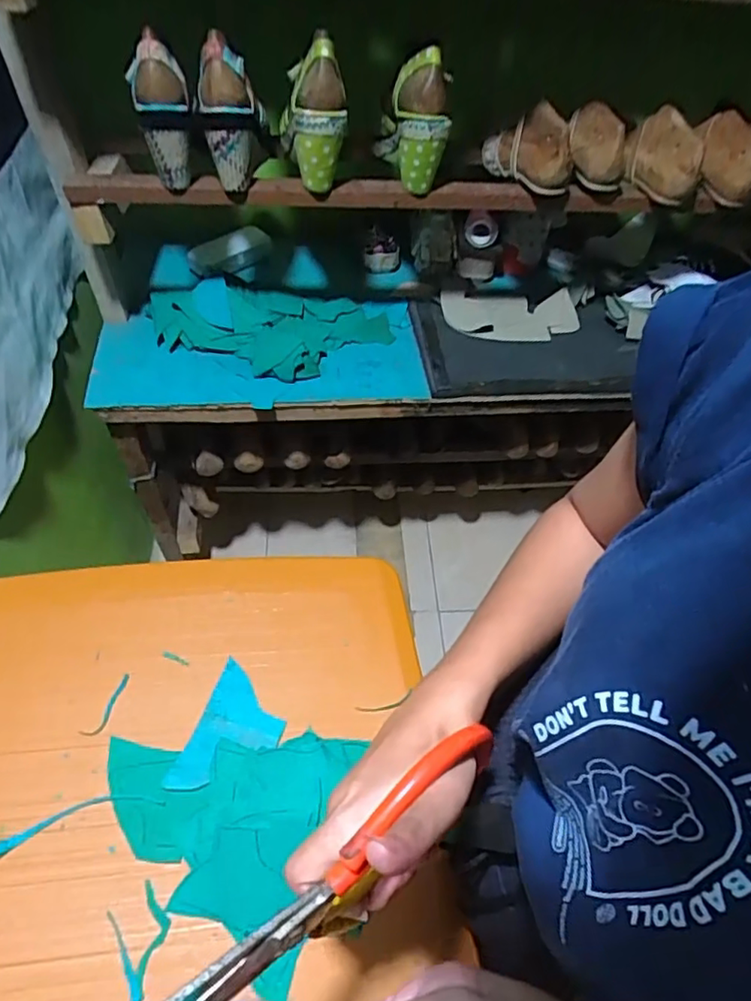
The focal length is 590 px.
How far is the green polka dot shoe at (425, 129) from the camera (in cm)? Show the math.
Opposite edges: (415, 55), (427, 194)
Physical span across the view: about 19.2 cm
Span in pixels = sqrt((427 - 415)^2 + (194 - 55)^2) = 140 px
Depth = focal length * physical span / span in pixels = 590 * 19.2 / 140 = 80.9 cm
